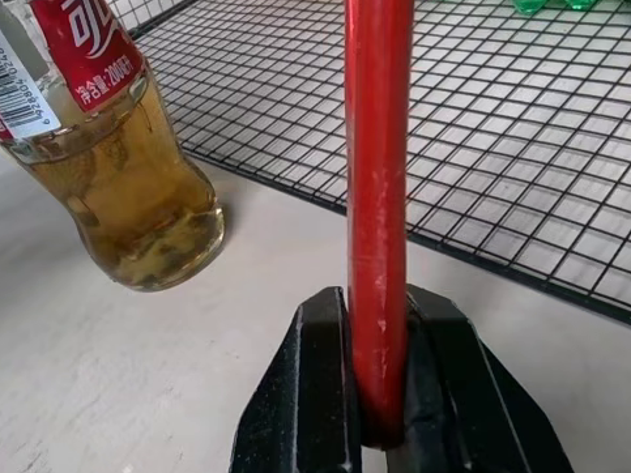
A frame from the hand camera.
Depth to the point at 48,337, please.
Approximately 0.210 meters
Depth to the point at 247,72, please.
Approximately 0.324 meters
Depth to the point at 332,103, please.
Approximately 0.272 meters
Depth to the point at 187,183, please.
Approximately 0.205 meters
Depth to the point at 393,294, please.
Approximately 0.065 meters
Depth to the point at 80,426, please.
Approximately 0.173 meters
